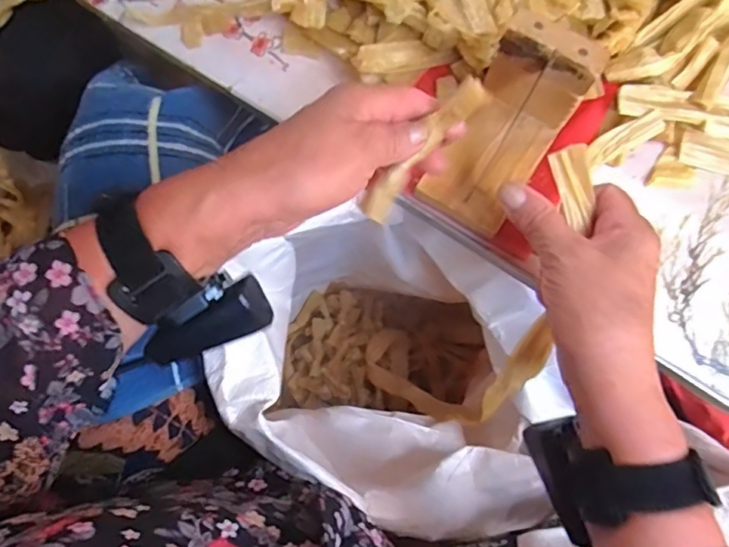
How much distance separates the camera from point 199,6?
0.421m

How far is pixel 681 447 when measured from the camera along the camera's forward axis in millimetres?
250

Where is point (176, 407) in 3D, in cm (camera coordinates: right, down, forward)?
(-14.4, 10.3, 41.2)

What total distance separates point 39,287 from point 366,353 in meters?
0.505

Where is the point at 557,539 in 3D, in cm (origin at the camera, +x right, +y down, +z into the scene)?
(13.5, 18.6, 37.7)

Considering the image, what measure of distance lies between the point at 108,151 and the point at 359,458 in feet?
1.140

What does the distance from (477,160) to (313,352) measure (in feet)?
1.396

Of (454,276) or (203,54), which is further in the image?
(454,276)

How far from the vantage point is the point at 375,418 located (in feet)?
1.846

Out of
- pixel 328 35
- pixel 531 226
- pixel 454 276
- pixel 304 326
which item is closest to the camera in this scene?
pixel 531 226

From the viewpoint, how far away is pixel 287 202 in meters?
0.262

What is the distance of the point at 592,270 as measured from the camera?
27.0 centimetres

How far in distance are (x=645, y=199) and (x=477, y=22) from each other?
0.556ft

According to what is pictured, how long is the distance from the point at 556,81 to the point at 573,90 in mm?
11

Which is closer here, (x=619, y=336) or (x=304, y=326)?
(x=619, y=336)

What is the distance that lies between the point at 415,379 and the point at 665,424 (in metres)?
0.521

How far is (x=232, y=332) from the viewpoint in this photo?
0.307 metres

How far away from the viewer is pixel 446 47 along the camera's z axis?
1.254 feet

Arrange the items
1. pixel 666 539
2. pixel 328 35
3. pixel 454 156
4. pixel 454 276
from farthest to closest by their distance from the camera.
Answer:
pixel 454 276
pixel 328 35
pixel 454 156
pixel 666 539

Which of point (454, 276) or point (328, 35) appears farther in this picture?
point (454, 276)

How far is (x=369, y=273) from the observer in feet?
2.346

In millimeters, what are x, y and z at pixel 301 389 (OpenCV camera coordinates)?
(-83, 152, 703)

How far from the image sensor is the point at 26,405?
0.246 m
